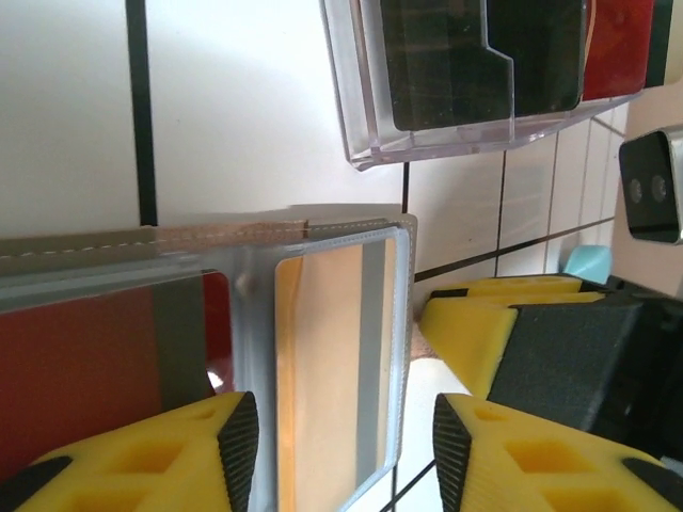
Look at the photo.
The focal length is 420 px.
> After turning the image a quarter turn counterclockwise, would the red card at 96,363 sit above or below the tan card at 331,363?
below
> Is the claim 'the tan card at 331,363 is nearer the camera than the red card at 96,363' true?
no
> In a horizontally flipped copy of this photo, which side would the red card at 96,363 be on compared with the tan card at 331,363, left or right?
right
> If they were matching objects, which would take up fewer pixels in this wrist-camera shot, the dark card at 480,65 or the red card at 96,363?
the dark card
